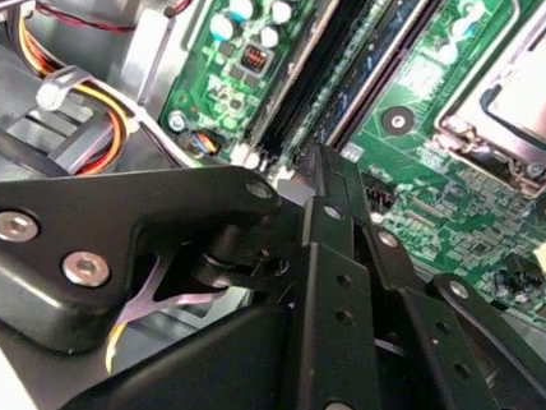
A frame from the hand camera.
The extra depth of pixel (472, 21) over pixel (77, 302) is 9.8 cm.
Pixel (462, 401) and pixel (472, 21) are 13.5 cm apart.
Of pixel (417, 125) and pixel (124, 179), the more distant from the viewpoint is pixel (417, 125).
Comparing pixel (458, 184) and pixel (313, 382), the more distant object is pixel (458, 184).
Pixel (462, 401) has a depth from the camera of 7.7 cm.
